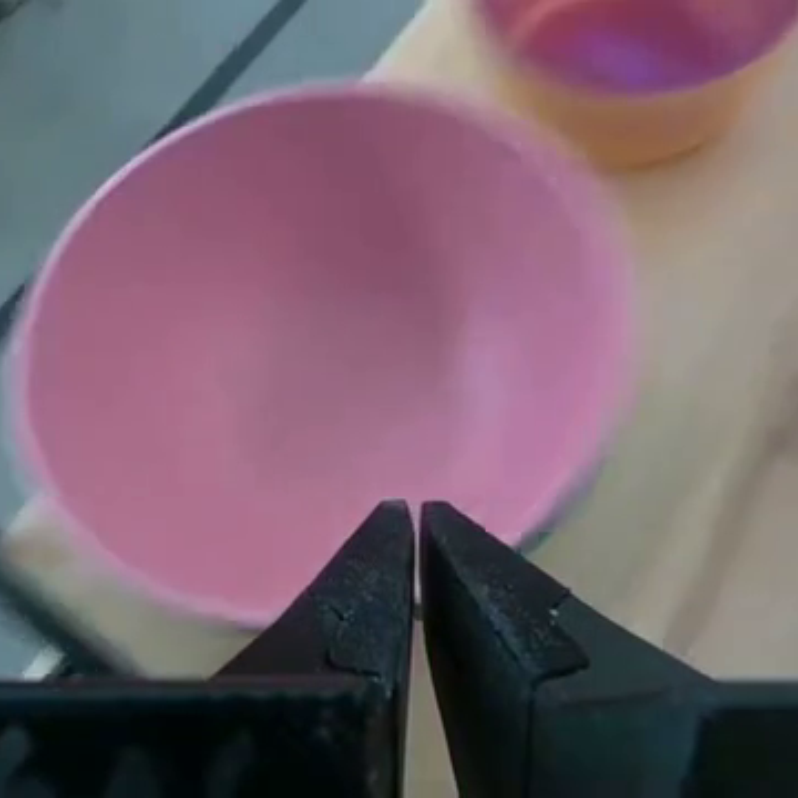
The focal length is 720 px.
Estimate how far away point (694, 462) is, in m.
0.374
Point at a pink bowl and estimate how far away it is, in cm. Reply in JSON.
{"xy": [322, 340], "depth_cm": 23.9}
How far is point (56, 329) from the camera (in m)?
0.186
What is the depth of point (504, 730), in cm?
6.5
